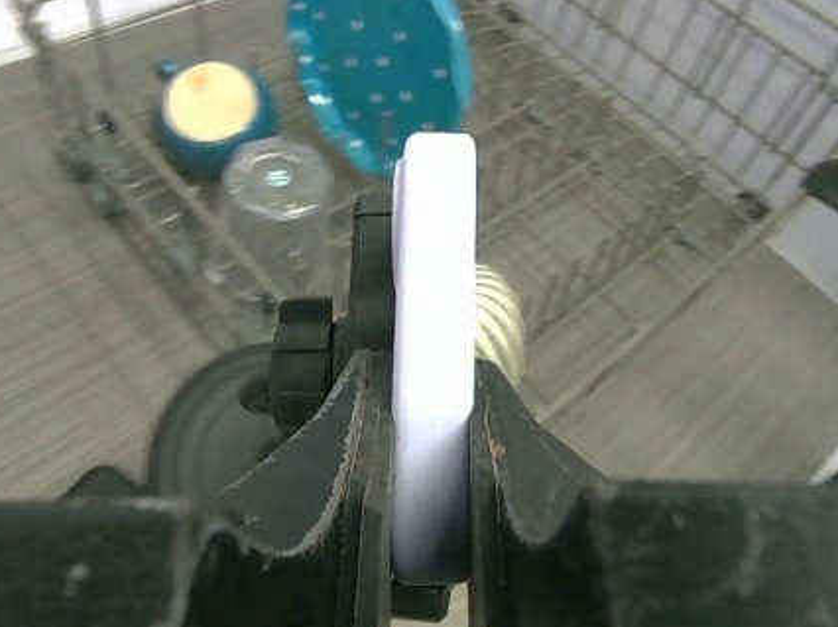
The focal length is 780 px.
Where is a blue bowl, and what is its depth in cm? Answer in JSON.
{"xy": [215, 107], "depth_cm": 53.1}
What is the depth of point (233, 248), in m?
0.41
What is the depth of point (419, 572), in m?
0.11
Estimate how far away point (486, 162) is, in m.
0.71
